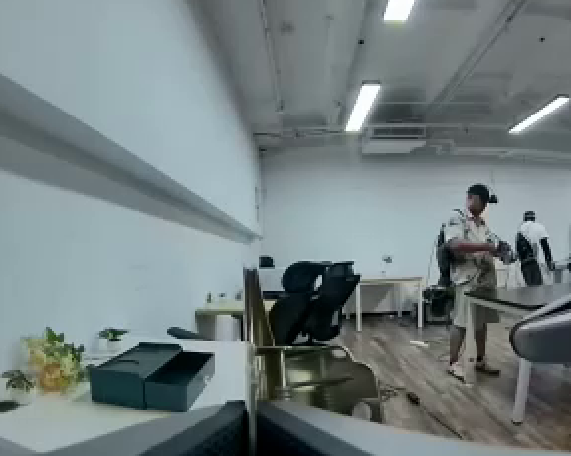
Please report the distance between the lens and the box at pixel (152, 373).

about 0.58 metres

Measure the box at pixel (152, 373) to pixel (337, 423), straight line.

about 0.64 metres

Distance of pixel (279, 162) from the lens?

about 5.09 metres

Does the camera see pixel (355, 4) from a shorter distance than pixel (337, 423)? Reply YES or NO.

NO

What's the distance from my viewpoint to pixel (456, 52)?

about 3.19 metres

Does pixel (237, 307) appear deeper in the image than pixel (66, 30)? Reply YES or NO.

YES

